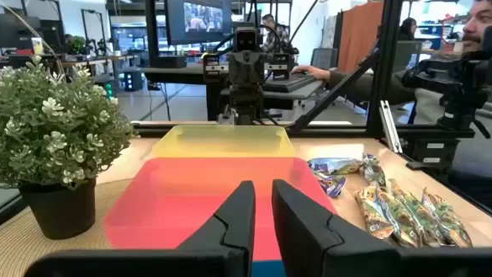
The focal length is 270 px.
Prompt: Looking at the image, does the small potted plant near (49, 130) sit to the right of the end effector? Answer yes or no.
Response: no

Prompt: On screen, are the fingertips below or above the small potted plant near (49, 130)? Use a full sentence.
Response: The fingertips appear below the small potted plant near (49, 130) in the image.

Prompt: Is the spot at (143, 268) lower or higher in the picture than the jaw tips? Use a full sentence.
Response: In the picture, the spot at (143, 268) appears lower than the jaw tips.

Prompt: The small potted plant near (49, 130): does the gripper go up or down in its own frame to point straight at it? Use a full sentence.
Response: For pointing at the small potted plant near (49, 130), the required vertical shift in the gripper's own frame is down.

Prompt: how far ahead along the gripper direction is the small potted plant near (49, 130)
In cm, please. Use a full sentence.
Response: In the pointing direction, the distance still to close between the jaws and the small potted plant near (49, 130) is 18.5 centimetres.

